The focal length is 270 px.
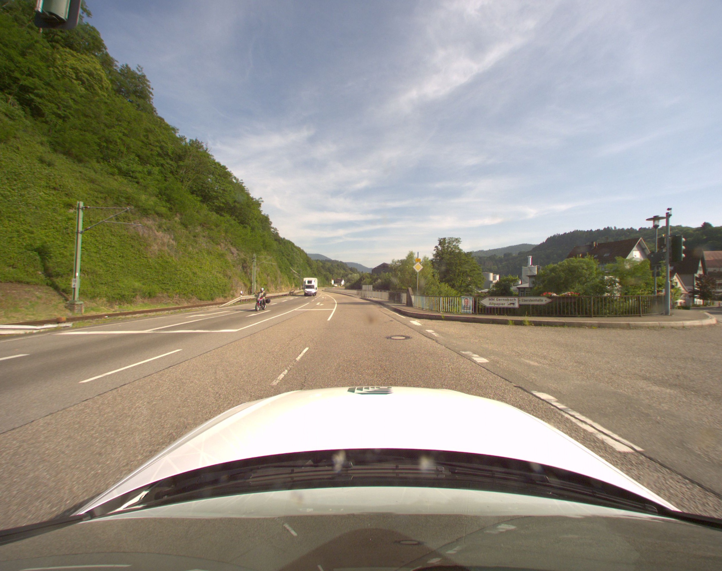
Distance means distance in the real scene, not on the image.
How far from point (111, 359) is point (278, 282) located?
2937 inches

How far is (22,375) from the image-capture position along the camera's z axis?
5096 mm

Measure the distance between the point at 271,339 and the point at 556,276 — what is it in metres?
56.4

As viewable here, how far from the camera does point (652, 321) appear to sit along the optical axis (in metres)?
10.2

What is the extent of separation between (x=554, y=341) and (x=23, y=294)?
29.2 m

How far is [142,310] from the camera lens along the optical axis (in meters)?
22.8

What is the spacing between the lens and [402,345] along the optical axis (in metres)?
7.26

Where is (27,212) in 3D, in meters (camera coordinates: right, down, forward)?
(-27.43, -5.73, 21.93)

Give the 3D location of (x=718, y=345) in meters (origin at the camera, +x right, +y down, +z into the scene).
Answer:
(9.11, 1.58, 6.98)

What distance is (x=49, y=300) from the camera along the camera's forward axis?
714 inches

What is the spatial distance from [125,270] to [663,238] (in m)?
39.8

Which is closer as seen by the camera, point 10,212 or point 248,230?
point 10,212

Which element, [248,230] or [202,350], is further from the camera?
[248,230]

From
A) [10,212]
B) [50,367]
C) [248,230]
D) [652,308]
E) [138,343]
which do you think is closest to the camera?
[50,367]

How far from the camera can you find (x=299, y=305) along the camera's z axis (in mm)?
28962

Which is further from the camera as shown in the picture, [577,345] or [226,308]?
[226,308]

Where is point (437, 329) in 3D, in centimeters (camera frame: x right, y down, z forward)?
(265, 169, 1004)

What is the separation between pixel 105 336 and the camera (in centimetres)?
948

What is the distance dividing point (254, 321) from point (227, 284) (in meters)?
31.7

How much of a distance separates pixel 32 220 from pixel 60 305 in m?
9.58

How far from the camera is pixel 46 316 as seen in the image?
16.9 metres

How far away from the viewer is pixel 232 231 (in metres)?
49.7

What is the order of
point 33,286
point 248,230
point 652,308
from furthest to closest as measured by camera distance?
1. point 248,230
2. point 33,286
3. point 652,308
